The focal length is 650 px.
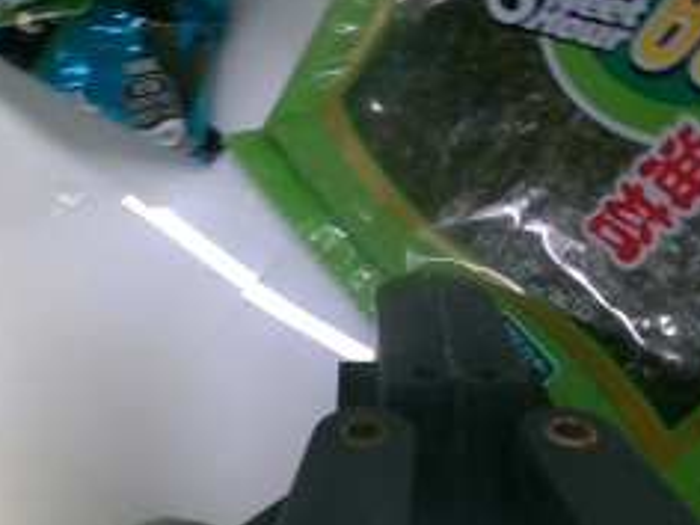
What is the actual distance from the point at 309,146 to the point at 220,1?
0.055 metres

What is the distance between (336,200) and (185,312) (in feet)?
0.146

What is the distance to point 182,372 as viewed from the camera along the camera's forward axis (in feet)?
0.418

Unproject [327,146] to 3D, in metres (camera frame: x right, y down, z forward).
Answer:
(-0.004, -0.019, 0.109)

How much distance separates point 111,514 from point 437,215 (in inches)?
3.25

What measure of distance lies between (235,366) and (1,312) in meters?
0.056

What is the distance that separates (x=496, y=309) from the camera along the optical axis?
0.087 meters

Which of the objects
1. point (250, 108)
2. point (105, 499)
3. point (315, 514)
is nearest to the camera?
point (315, 514)

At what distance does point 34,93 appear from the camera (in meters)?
0.161

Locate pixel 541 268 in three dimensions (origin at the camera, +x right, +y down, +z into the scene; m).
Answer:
(0.027, 0.001, 0.090)

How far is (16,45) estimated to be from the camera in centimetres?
12.4

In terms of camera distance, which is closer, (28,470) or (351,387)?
(351,387)

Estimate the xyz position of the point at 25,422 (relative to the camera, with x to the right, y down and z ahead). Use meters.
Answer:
(-0.065, 0.032, 0.131)

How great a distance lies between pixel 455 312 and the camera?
88 mm

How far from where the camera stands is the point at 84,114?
155 millimetres

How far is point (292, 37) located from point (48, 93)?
62mm

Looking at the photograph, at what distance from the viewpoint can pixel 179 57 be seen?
5.38 inches

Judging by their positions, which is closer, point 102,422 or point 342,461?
point 342,461

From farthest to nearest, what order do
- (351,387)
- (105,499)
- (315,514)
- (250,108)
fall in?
(250,108), (105,499), (351,387), (315,514)

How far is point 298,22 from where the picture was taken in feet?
0.504

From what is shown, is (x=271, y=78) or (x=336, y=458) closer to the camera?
(x=336, y=458)

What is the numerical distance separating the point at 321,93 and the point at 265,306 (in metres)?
0.044

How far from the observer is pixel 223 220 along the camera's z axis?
0.452 feet
